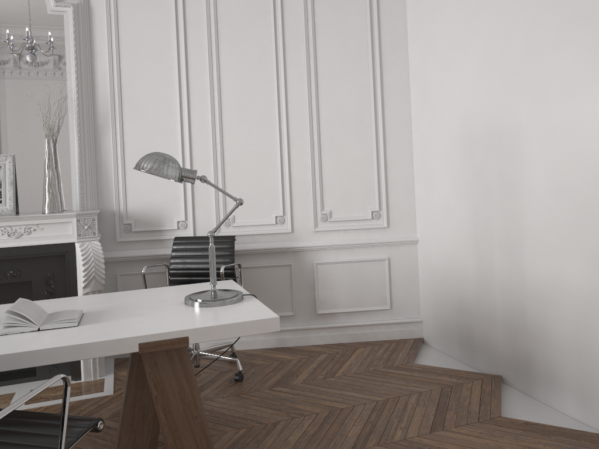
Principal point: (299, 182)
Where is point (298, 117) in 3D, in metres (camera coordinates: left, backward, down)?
(0.01, -4.06, -0.51)

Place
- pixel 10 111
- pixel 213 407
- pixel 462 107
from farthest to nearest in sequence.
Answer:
1. pixel 10 111
2. pixel 462 107
3. pixel 213 407

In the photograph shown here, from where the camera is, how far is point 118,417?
2919mm

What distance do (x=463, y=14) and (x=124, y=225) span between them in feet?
9.45

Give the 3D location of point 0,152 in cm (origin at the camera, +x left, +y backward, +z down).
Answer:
(214, -371, -22)

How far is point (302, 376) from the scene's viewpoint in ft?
11.1

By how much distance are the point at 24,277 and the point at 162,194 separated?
1.09 m

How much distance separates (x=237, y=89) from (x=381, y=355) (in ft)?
7.43

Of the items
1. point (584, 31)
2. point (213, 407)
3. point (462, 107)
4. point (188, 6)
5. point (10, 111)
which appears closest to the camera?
point (584, 31)

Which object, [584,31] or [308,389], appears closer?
[584,31]

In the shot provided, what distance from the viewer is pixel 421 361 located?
3.70 metres

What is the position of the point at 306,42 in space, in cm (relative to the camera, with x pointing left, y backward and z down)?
(-6, -405, -109)

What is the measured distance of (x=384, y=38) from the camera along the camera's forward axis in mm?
4101

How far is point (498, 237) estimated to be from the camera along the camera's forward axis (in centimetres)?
323

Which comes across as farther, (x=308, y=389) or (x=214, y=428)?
(x=308, y=389)

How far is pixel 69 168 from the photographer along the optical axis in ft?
12.6

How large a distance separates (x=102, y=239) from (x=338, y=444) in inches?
94.0

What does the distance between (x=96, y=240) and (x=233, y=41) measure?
1803 mm

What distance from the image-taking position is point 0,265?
3471 millimetres

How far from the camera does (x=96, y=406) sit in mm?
3075

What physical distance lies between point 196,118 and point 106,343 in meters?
2.42

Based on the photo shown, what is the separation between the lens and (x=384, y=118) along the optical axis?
410 centimetres
